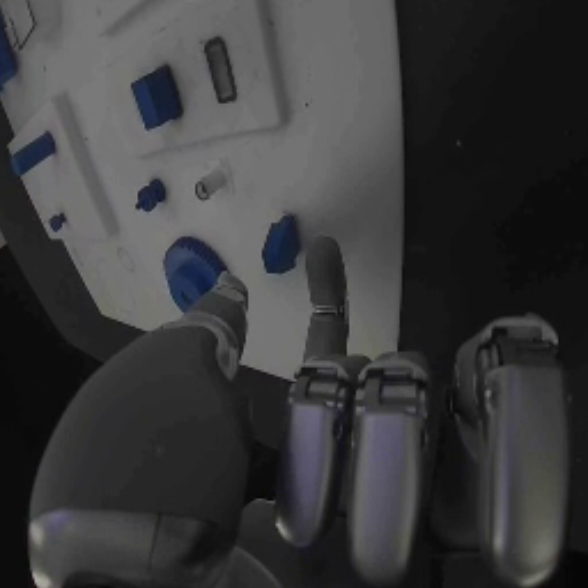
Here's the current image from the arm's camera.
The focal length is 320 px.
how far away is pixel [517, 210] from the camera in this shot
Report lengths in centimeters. 11.3 centimeters
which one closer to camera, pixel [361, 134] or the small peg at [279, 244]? pixel [361, 134]
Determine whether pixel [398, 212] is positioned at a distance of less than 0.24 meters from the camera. yes
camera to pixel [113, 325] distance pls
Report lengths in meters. 0.388 meters
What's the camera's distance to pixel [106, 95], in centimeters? 16.0 centimeters
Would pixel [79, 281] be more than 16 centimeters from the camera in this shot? yes
